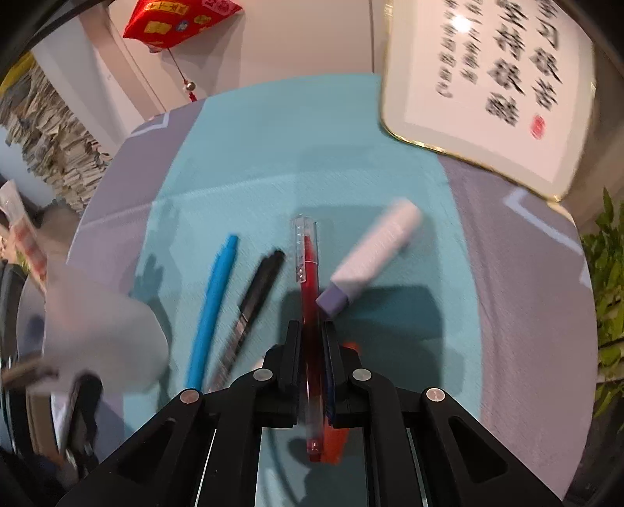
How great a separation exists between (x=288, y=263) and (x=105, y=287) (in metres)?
0.178

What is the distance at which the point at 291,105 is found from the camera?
8.28 inches

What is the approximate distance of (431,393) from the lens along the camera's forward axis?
0.214 ft

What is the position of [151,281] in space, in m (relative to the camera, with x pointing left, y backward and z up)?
(0.122, -0.155, -0.011)

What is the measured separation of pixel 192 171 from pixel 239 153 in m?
0.049

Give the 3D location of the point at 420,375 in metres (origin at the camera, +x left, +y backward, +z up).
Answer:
(-0.059, -0.110, -0.059)

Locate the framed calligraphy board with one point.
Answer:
(488, 86)

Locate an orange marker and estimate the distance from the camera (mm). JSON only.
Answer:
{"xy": [335, 441], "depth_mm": 96}

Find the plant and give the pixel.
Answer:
(608, 273)

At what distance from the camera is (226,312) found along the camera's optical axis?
0.455 feet

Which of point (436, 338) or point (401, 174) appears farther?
point (401, 174)

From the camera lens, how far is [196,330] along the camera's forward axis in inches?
5.38

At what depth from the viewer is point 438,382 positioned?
4.22 inches

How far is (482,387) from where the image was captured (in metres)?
0.100

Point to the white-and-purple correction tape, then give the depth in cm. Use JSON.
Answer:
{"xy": [371, 257], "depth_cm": 11.7}

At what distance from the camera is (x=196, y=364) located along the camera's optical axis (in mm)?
123

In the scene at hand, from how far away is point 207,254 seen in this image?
0.510 ft

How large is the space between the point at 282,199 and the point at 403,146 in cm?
10.7

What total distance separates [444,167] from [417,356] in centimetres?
14.1

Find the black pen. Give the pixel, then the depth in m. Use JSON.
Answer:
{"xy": [254, 300], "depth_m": 0.134}

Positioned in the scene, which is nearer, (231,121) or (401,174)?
(401,174)

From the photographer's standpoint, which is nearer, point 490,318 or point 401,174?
point 490,318

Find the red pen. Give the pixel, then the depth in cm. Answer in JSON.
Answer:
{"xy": [310, 273], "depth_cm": 13.3}
